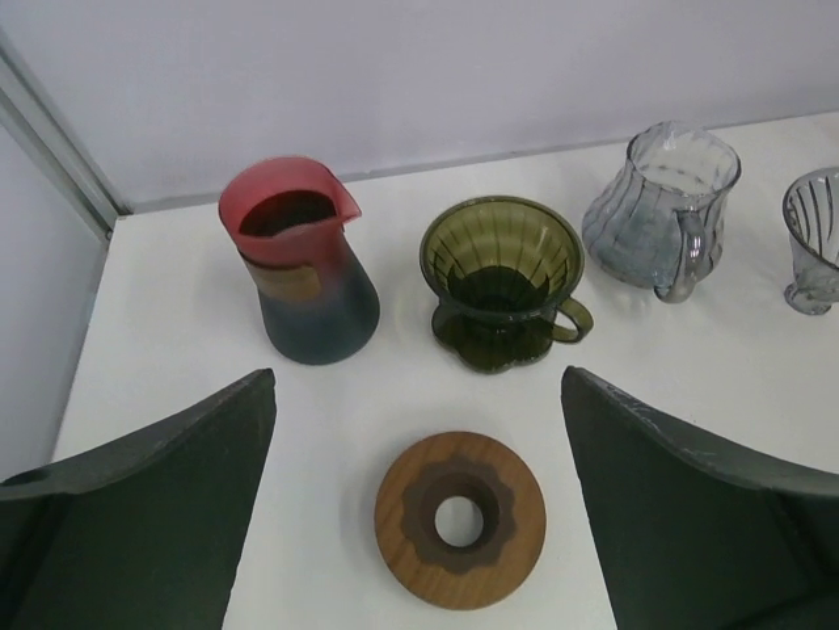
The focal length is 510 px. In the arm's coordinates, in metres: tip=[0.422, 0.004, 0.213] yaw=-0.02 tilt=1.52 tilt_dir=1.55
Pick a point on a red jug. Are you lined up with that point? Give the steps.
Red jug: at (283, 210)
Going straight down, the gripper lands at: (446, 541)
Error right in the image ≈ -0.099 m
Error up in the image ≈ 0.190 m
Image right, in the arm's axes = (cos(yaw), sin(yaw)) = (cos(-0.02), sin(-0.02)) = (1.000, -0.020)
Image up, in the arm's axes = (-sin(yaw), cos(yaw)) = (0.020, 1.000)
Move = error right × image right + error up × image up = -0.099 × (1.000, -0.020) + 0.190 × (0.020, 1.000) = (-0.095, 0.192) m
New position = tip + move = (0.422, 0.004) + (-0.095, 0.192) = (0.327, 0.196) m
Length of the move = √((-0.095)² + 0.192²) = 0.214 m
Lined up (within 0.02 m)? 0.214 ≥ 0.02, so no
